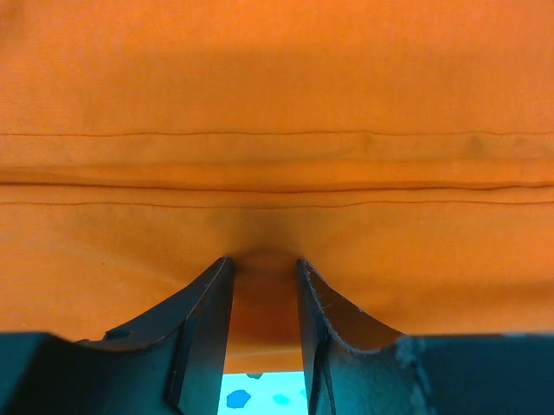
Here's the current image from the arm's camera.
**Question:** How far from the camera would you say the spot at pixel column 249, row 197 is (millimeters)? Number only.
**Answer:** 136

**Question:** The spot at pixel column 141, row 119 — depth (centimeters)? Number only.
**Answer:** 12.6

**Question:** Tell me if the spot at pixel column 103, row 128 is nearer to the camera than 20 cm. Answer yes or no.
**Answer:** yes

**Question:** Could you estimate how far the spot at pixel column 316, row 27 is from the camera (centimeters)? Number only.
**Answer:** 11.5

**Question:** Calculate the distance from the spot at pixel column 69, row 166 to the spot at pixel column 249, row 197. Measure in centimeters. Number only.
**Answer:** 7.3

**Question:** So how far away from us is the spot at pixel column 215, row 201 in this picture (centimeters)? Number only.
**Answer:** 13.7

